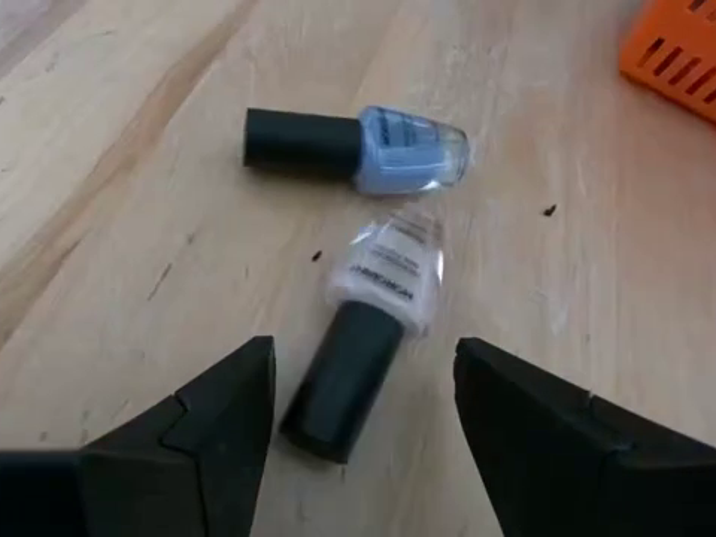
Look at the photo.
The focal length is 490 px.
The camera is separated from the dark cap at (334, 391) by 10 cm.
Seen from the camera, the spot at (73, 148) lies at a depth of 12 cm.
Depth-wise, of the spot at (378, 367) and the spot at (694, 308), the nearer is the spot at (378, 367).
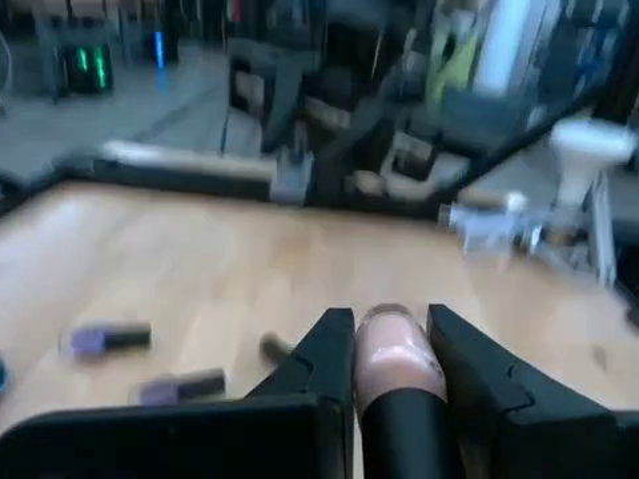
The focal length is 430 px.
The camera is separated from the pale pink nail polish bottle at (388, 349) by 8 cm.
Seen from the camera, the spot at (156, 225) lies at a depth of 54 cm.
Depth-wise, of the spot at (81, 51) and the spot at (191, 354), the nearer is the spot at (191, 354).
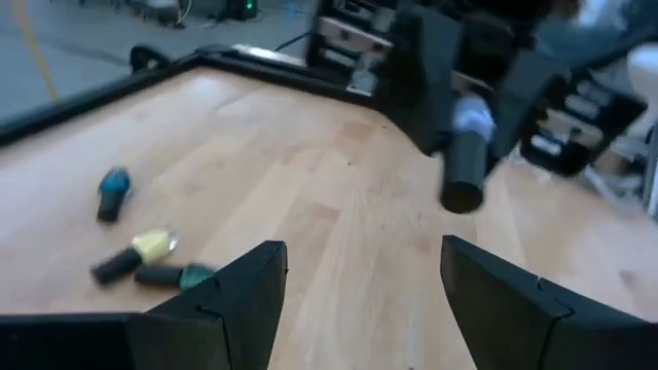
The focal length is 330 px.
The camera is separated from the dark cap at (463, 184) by 11 cm.
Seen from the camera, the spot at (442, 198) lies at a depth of 12 cm.
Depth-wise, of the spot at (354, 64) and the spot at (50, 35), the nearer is the spot at (354, 64).
